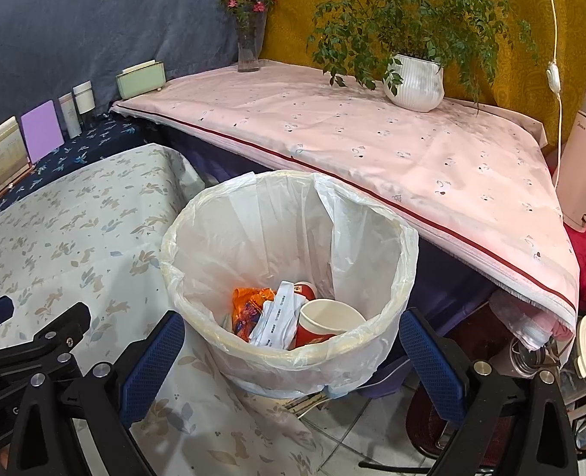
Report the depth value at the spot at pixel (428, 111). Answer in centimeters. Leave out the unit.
56.1

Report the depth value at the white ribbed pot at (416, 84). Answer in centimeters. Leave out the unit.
49.2

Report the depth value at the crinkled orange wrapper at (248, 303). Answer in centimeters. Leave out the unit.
40.0

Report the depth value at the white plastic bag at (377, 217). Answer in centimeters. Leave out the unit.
28.6

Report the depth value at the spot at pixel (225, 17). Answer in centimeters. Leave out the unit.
88.1

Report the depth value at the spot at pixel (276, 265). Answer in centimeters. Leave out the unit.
43.9

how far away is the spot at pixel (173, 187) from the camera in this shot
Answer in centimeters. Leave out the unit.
40.1

